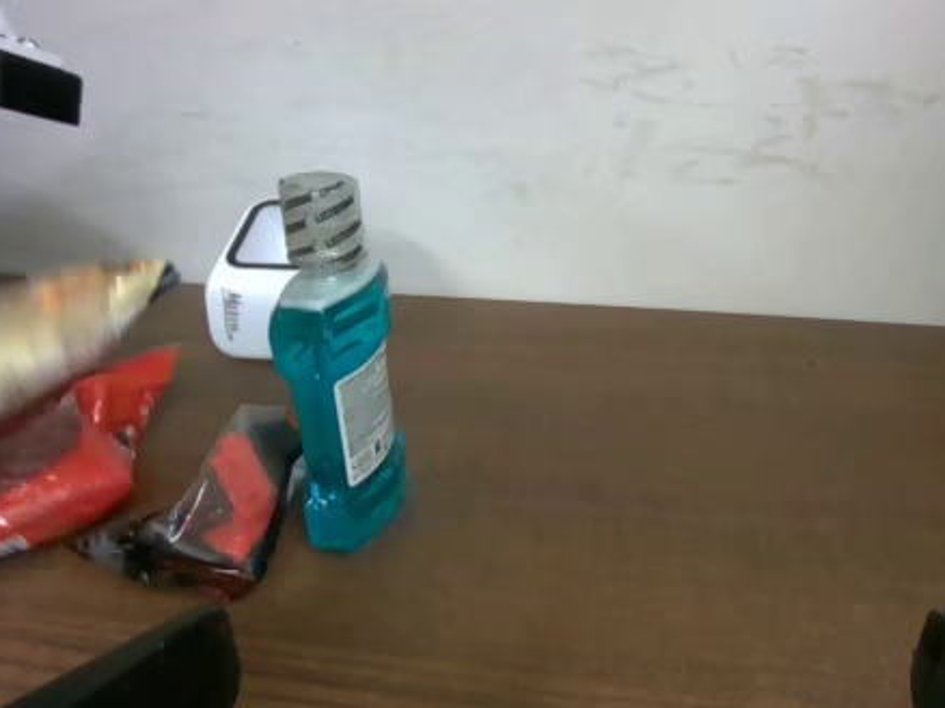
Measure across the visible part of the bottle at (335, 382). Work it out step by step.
Real size ≈ 17.5 cm
Edge pixels: (316, 174), (351, 548)
Apparent size = √((351 − 316)² + (548 − 174)²) = 376 px
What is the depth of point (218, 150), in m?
0.588
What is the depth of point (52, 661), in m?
0.287
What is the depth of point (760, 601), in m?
0.330
